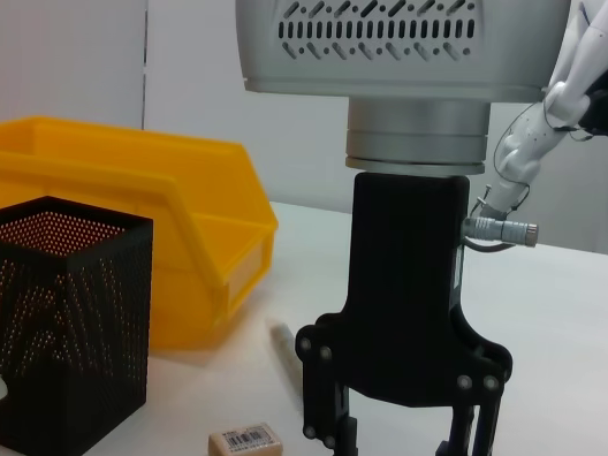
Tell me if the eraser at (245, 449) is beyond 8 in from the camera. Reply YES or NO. YES
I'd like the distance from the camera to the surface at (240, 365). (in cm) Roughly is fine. 45 cm
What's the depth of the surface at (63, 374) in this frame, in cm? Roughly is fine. 32 cm
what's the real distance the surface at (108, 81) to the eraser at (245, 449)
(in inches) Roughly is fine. 21 in
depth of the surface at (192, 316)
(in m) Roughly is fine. 0.44 m
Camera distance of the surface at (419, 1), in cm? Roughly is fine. 20 cm
